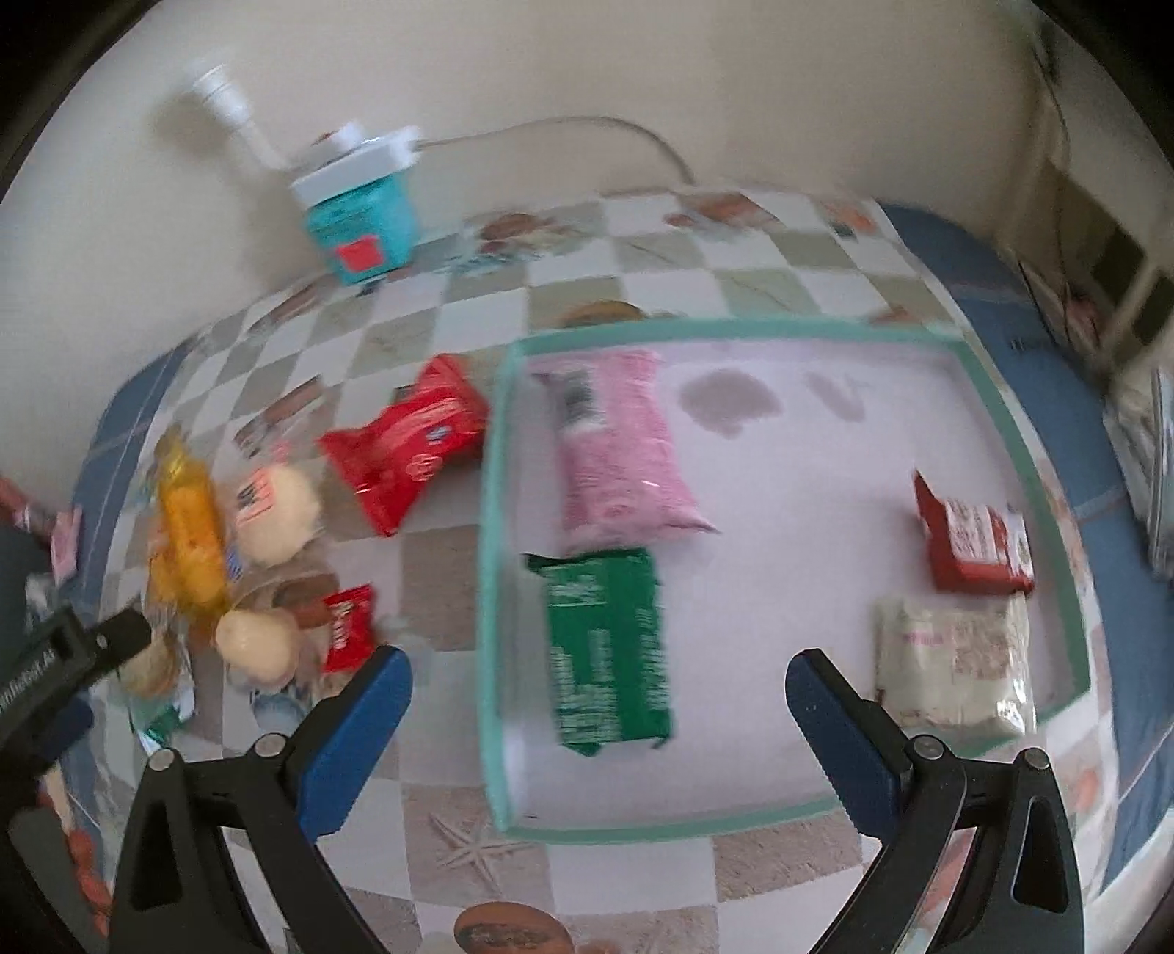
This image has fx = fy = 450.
What 3D move in camera directions (left/right, up/down, forward/back) takes the small red sachet @ (344, 623) to the position of the red box @ (973, 539)?
a: right 29 cm; down 4 cm; back 3 cm b: left 29 cm; up 4 cm; back 3 cm c: right 29 cm; up 4 cm; back 3 cm d: left 29 cm; down 4 cm; back 3 cm
c
Relative to where the pink packet @ (615, 456) is in the frame, is the small red sachet up or down?
a: up b: down
b
Relative to the red box @ (973, 539), which way is the pink packet @ (615, 456) in the photo: right or left?
a: left b: right
a
Is the white packet @ (953, 661) on the right-hand or left-hand side of the pink packet @ (615, 456) in this picture?
a: right b: left
a
